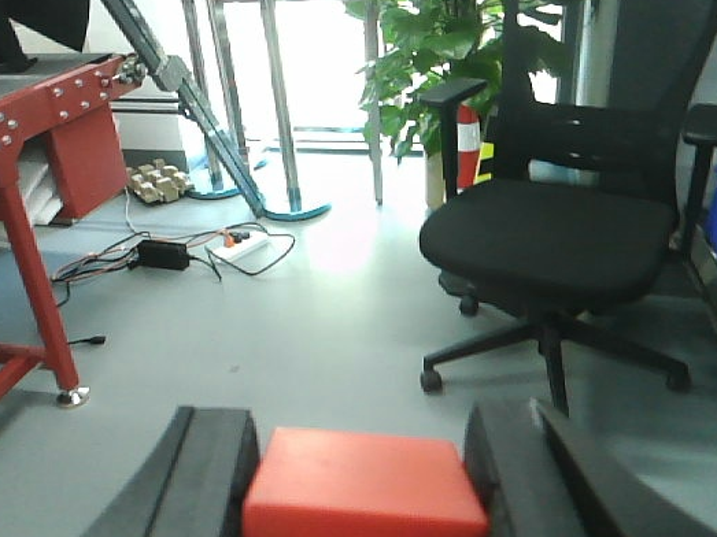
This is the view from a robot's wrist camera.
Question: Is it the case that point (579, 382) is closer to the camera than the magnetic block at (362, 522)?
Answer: no

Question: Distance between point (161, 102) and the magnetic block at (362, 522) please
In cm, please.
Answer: 225.3 centimetres

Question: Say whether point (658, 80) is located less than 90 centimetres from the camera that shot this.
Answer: no

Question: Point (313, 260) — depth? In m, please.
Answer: Somewhere near 2.310 metres.

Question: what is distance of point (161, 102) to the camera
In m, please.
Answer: That's 2.170 metres.

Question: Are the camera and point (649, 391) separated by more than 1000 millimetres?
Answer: yes

